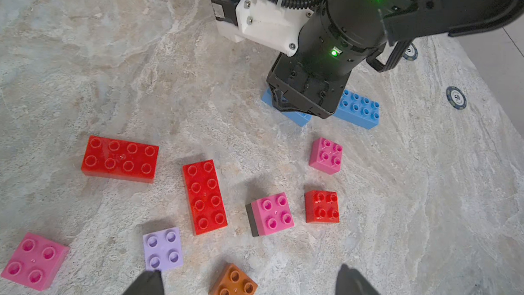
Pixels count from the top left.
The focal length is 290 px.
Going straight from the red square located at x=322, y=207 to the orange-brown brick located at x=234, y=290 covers 12 centimeters.
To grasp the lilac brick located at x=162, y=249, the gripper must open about 3 centimeters.
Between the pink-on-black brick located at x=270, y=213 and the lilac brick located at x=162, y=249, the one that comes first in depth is the lilac brick.
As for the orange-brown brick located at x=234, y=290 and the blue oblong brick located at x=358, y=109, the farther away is the blue oblong brick.
